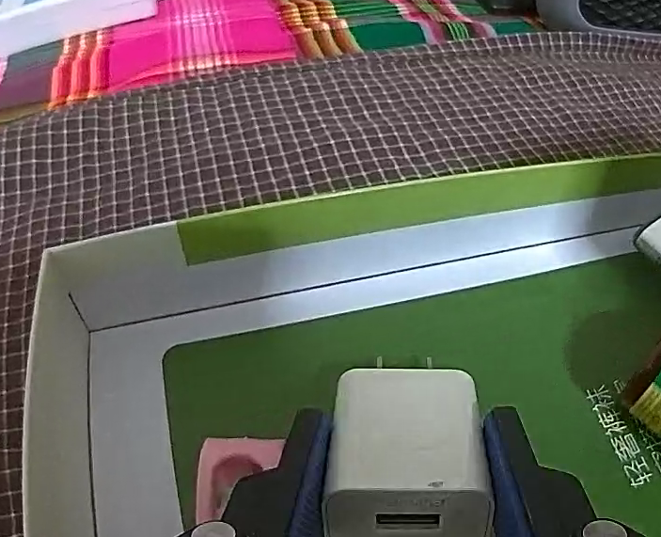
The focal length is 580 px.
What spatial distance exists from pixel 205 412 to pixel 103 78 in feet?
0.616

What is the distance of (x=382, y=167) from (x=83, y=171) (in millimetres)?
115

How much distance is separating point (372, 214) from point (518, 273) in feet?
0.170

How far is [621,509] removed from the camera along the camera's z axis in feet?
0.403

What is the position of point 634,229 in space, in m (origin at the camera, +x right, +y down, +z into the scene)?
(0.107, -0.014, 0.184)

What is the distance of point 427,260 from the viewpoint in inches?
6.75

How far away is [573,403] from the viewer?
143 millimetres

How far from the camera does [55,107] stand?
0.733ft

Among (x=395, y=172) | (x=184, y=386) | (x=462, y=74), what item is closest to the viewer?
(x=184, y=386)

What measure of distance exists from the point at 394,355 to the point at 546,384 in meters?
0.043

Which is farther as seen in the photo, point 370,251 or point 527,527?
point 370,251

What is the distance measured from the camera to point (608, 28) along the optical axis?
0.275 m

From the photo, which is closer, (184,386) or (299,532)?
(299,532)

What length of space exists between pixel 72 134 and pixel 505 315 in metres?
0.177

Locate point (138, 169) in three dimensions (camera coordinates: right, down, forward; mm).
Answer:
(-73, -37, 209)

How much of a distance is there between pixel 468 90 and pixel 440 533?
0.649 ft

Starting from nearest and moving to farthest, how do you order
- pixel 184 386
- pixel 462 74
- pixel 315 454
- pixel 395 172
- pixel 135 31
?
pixel 315 454 → pixel 184 386 → pixel 395 172 → pixel 462 74 → pixel 135 31

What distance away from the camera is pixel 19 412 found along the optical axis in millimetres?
144

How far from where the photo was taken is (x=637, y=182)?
16.9 centimetres

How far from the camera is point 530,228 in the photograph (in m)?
0.172

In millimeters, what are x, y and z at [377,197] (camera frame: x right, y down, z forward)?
(12, -19, 151)

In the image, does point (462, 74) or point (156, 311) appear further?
point (462, 74)

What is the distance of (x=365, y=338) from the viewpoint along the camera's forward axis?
6.23 inches
